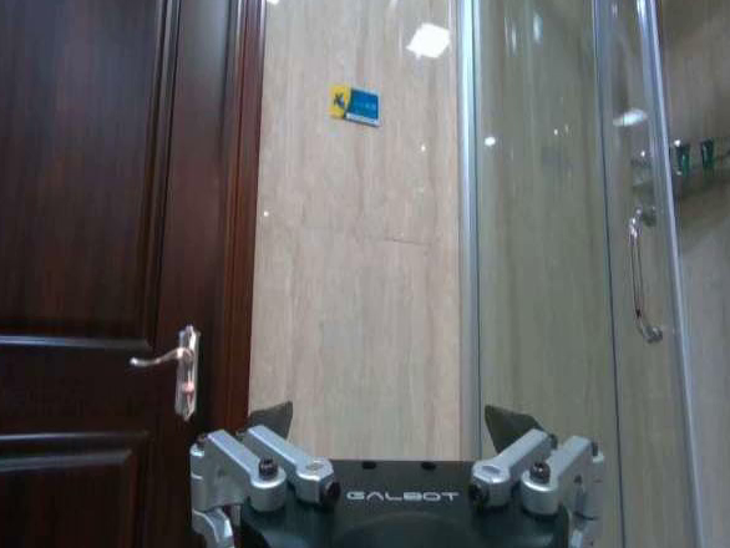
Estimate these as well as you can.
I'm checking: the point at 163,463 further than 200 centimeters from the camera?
No

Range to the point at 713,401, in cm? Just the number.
123.7

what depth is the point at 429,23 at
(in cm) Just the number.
109.8

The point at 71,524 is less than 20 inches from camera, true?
No

